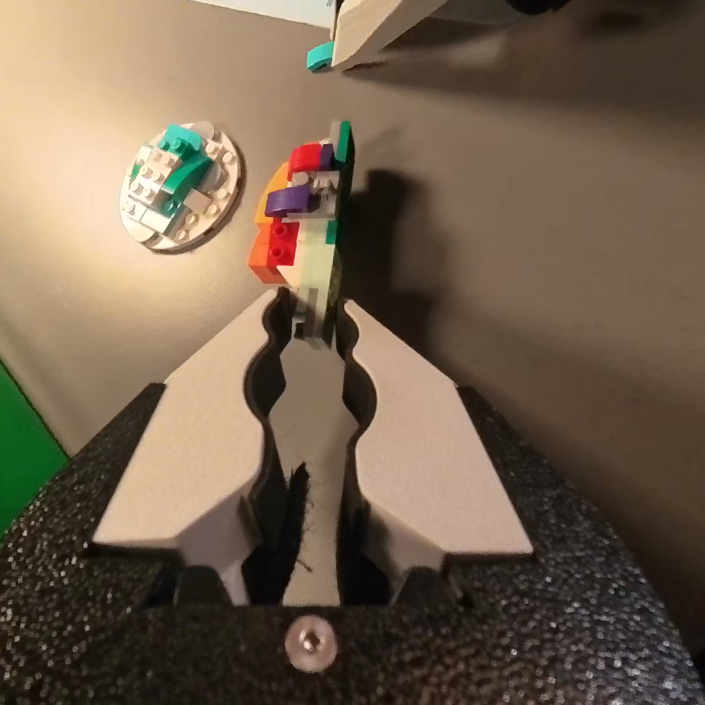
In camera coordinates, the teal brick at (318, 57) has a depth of 18.3 cm.
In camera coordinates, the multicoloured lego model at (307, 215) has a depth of 14.1 cm.
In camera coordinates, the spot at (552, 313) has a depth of 14.4 cm.
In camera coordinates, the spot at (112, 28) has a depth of 23.4 cm.
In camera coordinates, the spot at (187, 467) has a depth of 7.3 cm.
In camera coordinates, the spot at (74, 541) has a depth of 6.0 cm.
